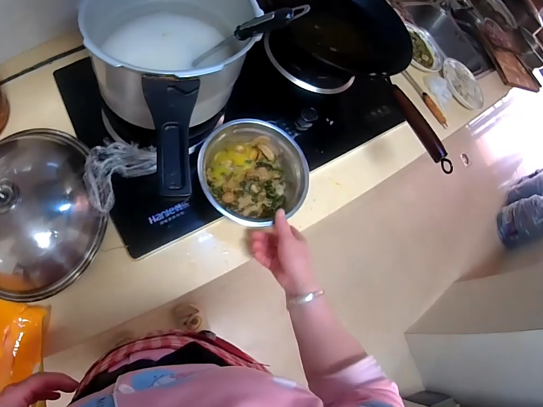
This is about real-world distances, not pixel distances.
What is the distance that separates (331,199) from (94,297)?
48.1 centimetres

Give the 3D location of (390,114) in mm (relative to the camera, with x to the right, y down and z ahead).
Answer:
(310, -220, 804)

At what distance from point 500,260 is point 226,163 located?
2343 mm

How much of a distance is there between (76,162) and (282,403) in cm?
50.4

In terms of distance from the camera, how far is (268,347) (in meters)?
1.407

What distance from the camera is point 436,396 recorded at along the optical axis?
1.382 m

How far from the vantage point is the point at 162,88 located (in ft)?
1.198

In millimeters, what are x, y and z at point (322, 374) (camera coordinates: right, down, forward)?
(75, 219, 400)

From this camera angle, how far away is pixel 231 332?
52.18 inches

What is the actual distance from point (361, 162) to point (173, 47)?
1.514 ft

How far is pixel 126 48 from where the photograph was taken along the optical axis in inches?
18.92

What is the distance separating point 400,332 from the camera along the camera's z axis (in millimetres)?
1494

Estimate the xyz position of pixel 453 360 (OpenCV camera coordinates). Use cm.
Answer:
(92.9, 73.7, 135.3)

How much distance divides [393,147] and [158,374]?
72.9 centimetres

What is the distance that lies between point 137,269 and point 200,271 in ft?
0.356

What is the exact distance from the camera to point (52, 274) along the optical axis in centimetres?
48.8

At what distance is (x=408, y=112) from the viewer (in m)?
0.567

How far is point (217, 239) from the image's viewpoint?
59.2 centimetres
